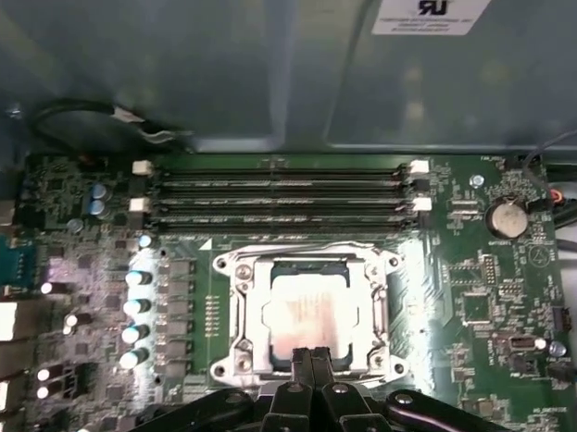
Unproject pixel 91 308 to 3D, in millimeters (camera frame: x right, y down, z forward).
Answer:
(-107, 50, 197)

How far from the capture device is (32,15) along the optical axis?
0.109 meters

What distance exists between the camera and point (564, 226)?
227 mm

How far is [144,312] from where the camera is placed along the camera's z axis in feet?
0.646

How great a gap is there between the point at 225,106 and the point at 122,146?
0.244ft

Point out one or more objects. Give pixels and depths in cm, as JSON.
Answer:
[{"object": "socket", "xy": [233, 316], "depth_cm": 19.5}, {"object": "cpu", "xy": [307, 312], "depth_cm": 19.2}]

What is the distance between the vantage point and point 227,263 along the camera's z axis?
201mm

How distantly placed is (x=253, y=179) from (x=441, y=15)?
127 millimetres

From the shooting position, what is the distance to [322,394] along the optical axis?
0.108 metres

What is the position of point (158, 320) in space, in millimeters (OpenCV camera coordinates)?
(-70, 56, 196)

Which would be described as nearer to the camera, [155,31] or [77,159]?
[155,31]

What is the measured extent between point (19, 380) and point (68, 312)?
0.038 m

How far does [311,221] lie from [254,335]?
0.225ft

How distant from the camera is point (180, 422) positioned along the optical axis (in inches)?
3.66

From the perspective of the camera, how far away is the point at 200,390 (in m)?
0.190

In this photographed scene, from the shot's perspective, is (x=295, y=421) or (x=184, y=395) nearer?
(x=295, y=421)

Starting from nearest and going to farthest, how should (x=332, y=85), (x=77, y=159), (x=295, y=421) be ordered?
(x=295, y=421) → (x=332, y=85) → (x=77, y=159)

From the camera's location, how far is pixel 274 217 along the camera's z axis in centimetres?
20.7
